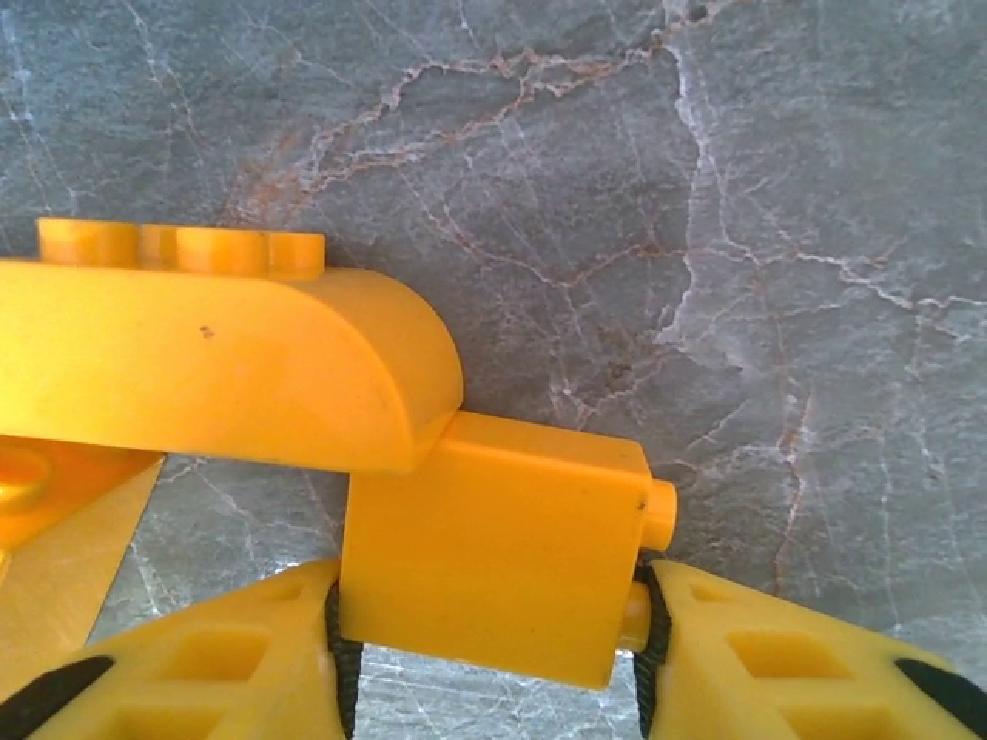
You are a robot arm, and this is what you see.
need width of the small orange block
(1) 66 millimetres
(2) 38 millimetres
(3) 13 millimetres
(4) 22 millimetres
2
